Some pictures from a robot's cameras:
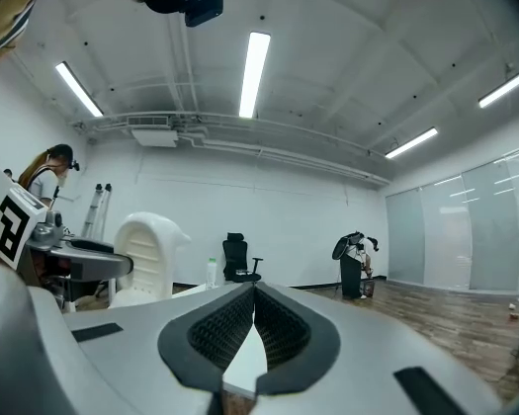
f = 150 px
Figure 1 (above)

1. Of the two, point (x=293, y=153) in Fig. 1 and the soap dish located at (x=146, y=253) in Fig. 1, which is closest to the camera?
The soap dish located at (x=146, y=253) in Fig. 1.
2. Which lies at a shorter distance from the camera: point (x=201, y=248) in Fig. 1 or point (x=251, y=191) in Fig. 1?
Point (x=201, y=248) in Fig. 1.
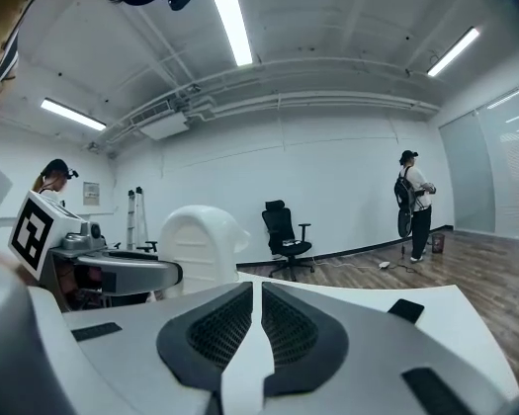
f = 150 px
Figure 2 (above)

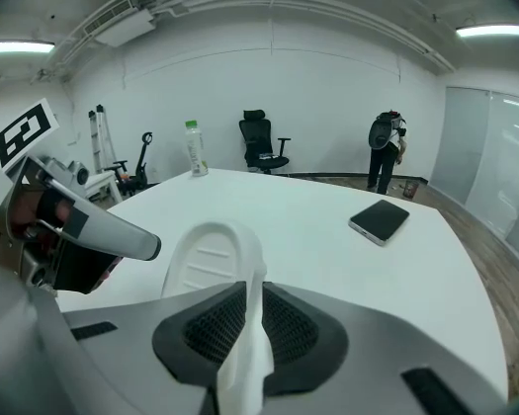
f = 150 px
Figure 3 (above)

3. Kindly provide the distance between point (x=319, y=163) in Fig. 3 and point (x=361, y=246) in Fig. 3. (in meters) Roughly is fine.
About 2.7 m.
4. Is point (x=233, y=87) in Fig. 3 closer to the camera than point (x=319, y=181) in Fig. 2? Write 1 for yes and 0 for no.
1
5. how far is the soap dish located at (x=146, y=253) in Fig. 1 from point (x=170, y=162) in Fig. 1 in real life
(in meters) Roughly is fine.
About 3.4 m.
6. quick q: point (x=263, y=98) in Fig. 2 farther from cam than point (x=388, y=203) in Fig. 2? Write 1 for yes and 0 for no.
0
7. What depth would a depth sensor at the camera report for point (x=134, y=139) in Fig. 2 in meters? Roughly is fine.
About 2.9 m.
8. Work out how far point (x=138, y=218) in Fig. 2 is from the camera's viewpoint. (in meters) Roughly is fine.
About 2.7 m.
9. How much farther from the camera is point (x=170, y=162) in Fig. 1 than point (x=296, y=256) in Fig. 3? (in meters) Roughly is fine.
2.6 m.
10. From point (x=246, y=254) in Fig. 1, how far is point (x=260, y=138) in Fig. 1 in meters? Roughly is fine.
About 2.5 m.
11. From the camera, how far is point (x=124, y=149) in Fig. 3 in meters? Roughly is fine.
About 2.2 m.
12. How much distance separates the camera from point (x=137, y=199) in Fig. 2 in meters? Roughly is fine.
About 2.7 m.
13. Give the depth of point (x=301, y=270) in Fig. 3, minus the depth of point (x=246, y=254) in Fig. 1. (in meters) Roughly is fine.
-2.6 m.
